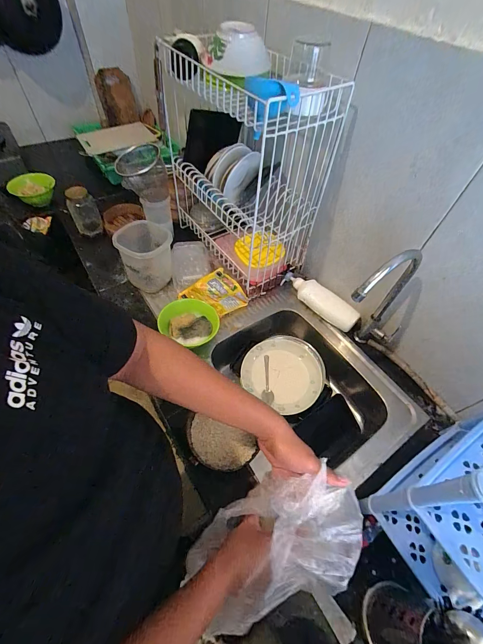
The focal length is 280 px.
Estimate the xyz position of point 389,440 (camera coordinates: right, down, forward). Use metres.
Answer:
(0.341, 0.273, 0.646)

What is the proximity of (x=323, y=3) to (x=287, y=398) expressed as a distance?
81.9 centimetres

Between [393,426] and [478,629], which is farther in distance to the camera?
[393,426]

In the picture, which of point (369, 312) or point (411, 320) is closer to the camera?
point (411, 320)

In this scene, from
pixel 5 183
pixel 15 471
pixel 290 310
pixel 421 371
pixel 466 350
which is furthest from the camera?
pixel 5 183

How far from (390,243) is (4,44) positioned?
4.948ft

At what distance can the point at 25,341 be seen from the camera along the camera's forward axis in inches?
8.66

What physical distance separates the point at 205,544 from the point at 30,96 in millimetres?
1749

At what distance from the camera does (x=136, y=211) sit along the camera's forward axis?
0.994m

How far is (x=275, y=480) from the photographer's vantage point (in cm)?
44.3

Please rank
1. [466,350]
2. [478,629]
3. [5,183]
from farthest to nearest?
[5,183] → [466,350] → [478,629]

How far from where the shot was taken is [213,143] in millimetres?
864

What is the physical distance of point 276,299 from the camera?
2.962 feet

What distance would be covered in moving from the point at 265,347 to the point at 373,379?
301 mm

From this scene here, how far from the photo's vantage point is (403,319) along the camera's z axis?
0.681m

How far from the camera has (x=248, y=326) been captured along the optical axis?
0.824 meters

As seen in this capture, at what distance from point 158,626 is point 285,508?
7.77 inches

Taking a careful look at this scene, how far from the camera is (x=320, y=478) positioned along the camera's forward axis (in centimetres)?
38.5

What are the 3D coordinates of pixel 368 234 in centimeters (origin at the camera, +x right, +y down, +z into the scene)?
(30.5, -21.1, 67.7)

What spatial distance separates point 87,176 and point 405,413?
173.3 cm

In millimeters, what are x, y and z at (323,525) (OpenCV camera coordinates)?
(112, 276, 383)

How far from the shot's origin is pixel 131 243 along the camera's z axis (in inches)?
32.84
